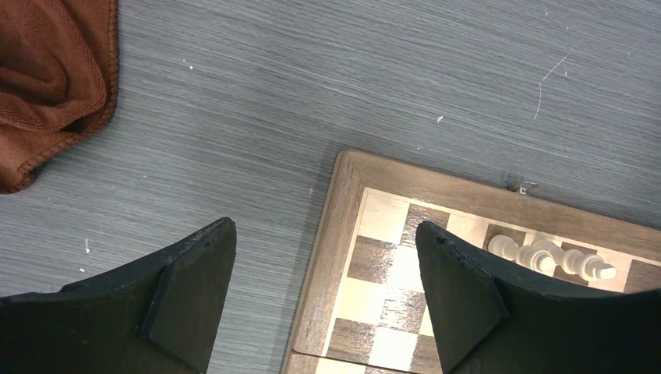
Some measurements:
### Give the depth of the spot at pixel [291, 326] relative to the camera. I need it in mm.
254mm

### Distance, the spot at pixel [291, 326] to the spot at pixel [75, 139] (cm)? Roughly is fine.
19cm

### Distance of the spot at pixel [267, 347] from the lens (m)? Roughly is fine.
0.25m

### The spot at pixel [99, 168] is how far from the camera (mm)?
232mm

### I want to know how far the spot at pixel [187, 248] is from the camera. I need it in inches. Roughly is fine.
4in

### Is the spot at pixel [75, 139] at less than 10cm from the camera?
nope

